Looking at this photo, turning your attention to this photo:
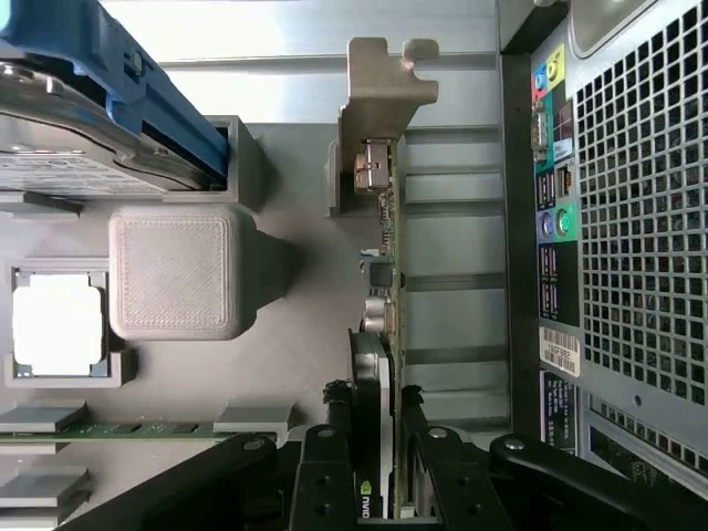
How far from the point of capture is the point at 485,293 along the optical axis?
238mm

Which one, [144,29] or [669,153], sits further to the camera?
[144,29]

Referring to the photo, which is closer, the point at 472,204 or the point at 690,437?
the point at 690,437

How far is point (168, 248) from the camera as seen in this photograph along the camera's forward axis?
0.293 ft

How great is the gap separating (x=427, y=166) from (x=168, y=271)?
0.176 m

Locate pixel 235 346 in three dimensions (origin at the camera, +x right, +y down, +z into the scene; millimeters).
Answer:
(-62, 40, 230)

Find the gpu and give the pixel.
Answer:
(385,221)

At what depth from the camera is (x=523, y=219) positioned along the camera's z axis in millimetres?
218

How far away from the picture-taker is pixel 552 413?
0.729 ft

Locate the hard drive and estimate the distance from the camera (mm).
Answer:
(65, 166), 140 mm

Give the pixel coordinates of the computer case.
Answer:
(631, 221)

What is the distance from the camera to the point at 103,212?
0.730 feet

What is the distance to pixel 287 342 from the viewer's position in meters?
0.231

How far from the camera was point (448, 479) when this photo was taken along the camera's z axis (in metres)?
0.086

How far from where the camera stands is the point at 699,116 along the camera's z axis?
0.119 meters

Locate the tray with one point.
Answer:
(298,333)

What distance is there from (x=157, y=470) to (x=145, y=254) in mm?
190

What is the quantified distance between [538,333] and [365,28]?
185 mm

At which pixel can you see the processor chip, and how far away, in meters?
[59, 324], 0.211 meters

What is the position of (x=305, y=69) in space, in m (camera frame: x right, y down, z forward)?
(-0.025, -0.109, 0.234)

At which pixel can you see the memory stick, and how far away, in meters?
(110, 427), 0.218 meters

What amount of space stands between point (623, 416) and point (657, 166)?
114 millimetres
